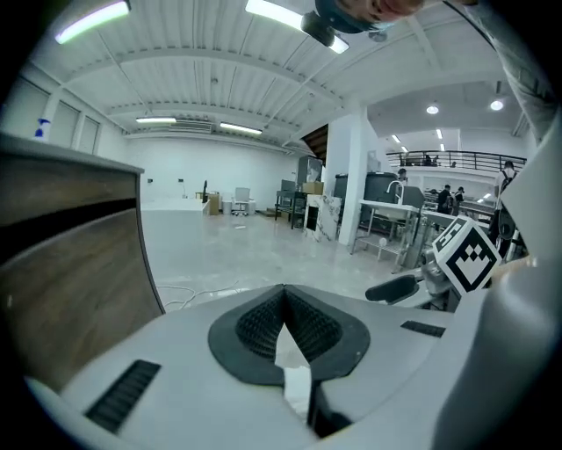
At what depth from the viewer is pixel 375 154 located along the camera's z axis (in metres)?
3.167

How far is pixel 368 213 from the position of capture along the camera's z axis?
206.6cm

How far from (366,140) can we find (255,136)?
12.141ft

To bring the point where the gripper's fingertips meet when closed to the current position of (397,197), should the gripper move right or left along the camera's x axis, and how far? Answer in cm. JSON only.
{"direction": "right", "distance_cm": 170.5}

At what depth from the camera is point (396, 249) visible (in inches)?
50.47

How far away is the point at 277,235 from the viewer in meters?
2.493

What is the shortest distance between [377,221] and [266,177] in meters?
4.128

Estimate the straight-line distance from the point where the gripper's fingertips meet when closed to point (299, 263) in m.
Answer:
1.443

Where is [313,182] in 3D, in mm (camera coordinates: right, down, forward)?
(760, -931, 3058)

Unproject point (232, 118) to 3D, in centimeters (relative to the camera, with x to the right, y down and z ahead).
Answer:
(-129.7, -273.9, 289.1)

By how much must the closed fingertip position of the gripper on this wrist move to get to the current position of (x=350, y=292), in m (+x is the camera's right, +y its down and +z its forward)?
(0.579, 0.546, 0.859)

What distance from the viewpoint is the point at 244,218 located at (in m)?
3.847

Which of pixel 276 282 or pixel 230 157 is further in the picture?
pixel 230 157

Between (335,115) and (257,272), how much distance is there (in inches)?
131.26

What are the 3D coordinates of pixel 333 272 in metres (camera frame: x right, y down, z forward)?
(0.544, 0.540, 1.285)

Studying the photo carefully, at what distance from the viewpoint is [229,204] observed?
414.6 centimetres

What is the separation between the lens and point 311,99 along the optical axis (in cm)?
221.5

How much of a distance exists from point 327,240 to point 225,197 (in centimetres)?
372.8

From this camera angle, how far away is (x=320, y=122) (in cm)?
274.5

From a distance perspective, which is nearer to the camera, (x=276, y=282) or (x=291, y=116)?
(x=276, y=282)

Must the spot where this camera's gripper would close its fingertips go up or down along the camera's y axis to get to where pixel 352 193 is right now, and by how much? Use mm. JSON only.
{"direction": "up", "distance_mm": 528}

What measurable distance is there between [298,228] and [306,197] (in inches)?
29.82

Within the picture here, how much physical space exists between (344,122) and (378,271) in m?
3.258

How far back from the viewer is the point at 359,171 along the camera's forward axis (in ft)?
6.525

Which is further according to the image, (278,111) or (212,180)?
(212,180)

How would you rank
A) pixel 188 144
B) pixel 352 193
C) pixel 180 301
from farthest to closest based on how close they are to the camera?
1. pixel 188 144
2. pixel 352 193
3. pixel 180 301

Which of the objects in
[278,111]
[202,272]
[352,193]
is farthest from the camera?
[278,111]
